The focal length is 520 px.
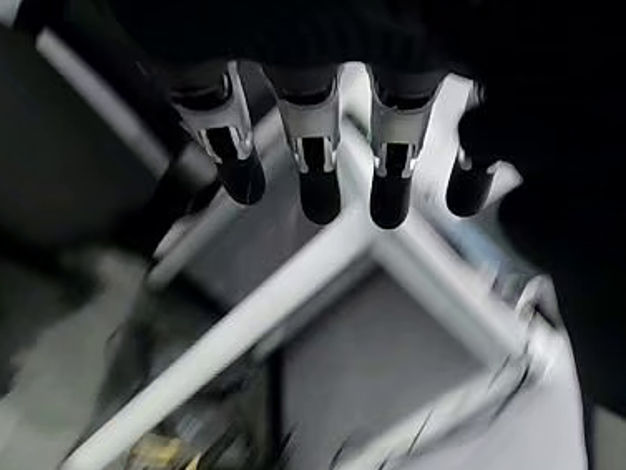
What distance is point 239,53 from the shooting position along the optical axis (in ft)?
0.270

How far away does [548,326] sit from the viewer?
2.545 feet

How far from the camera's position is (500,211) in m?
0.074

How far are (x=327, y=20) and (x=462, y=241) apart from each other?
71.8 cm

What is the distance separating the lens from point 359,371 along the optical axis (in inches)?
45.79

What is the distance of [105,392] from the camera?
0.982m

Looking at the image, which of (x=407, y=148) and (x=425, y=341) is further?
(x=425, y=341)

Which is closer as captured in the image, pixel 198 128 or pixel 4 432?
pixel 198 128

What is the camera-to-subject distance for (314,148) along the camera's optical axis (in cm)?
15.5

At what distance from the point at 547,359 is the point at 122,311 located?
87.3 centimetres

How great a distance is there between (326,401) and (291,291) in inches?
21.80

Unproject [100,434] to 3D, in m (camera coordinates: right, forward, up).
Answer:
(-0.324, 0.808, -0.308)

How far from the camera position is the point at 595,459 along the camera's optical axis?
0.273ft

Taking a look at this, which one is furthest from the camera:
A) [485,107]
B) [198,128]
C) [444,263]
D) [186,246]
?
[186,246]

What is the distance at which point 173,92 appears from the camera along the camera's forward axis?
123mm

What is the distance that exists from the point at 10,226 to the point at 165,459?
0.509m

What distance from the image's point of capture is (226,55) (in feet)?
0.273

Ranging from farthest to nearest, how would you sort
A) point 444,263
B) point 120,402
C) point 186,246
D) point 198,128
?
point 186,246
point 120,402
point 444,263
point 198,128

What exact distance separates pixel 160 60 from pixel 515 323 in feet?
2.472

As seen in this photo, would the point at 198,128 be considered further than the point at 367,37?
Yes

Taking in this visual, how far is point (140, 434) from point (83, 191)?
0.366 metres

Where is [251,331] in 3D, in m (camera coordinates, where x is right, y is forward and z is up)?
(-0.086, 0.731, -0.137)

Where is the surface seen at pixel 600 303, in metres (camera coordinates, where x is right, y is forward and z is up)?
(0.038, 0.064, -0.009)
